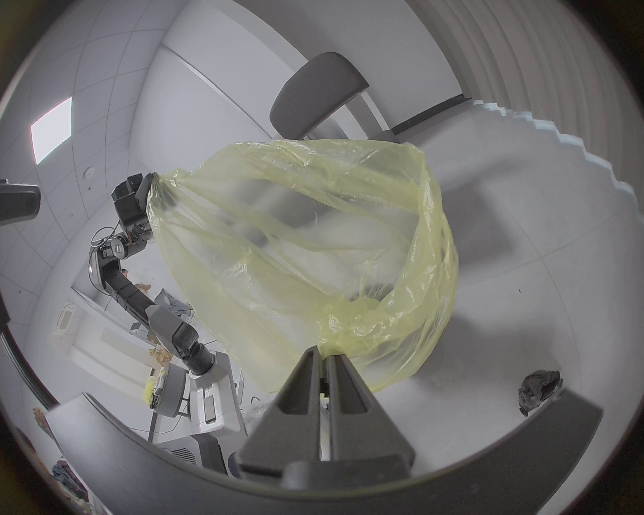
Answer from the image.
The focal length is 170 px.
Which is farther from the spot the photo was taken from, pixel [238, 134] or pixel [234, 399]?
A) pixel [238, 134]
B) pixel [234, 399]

A

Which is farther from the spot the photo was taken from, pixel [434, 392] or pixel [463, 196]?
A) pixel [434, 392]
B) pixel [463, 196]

B

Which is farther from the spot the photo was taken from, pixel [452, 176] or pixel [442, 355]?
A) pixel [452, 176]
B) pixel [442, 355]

A

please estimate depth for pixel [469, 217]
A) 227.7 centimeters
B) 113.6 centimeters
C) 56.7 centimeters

C

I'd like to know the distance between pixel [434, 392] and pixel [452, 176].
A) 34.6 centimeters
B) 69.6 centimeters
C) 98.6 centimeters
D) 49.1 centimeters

C

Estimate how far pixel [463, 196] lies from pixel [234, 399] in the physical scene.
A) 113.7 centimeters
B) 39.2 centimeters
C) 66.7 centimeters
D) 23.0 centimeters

A

